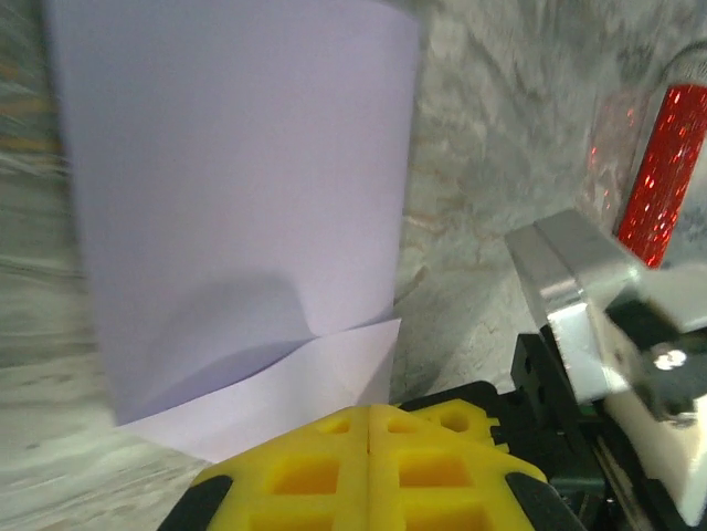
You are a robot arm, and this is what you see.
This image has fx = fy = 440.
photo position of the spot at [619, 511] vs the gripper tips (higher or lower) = lower
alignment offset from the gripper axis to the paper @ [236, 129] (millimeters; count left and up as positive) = (+31, +56)
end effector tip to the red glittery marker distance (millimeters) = 371
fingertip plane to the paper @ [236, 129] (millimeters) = 40
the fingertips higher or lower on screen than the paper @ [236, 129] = lower
